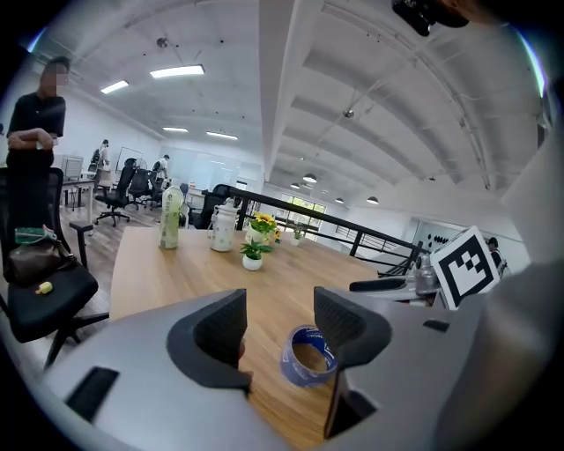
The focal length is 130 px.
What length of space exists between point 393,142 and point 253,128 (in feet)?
14.982

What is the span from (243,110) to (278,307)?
4.941 metres

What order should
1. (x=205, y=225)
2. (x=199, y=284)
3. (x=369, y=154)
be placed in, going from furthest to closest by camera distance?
(x=369, y=154) → (x=205, y=225) → (x=199, y=284)

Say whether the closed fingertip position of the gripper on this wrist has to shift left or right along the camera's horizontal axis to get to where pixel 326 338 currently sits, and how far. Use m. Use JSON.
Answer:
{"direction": "right", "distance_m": 0.023}

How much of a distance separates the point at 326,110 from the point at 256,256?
3932 mm

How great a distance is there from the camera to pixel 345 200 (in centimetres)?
579.3

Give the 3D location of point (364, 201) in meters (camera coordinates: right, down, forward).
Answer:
(3.816, -1.117, 5.546)

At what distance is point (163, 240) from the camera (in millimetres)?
325

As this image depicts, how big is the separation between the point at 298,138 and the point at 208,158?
341.7 cm

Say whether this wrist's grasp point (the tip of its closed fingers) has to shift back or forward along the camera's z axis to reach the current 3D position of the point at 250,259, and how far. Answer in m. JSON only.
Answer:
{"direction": "forward", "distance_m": 0.279}

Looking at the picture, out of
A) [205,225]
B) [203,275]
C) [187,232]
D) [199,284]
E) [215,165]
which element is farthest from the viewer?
[215,165]

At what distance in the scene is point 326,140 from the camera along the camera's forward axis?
3839mm

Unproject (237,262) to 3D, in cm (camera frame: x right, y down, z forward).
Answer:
(-14.8, 12.6, 42.2)

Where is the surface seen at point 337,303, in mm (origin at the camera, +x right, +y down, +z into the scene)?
(32, 46, 68)

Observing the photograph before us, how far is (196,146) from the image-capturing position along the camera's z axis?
4215mm

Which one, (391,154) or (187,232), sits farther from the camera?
(391,154)

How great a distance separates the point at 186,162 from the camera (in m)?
4.195

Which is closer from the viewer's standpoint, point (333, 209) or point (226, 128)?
point (226, 128)

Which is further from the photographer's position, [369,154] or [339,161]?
[339,161]

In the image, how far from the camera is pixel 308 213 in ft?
4.306

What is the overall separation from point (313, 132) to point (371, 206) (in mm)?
4112

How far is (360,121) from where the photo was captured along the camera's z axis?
256.1cm

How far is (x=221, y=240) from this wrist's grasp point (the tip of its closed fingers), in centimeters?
39.9

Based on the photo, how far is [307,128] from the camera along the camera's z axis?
354.9cm

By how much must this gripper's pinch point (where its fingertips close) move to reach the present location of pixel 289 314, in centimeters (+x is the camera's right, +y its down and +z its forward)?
(0.9, 14.5, 15.1)

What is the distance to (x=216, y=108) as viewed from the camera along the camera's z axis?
3232mm

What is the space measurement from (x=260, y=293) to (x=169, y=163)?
624.8 centimetres
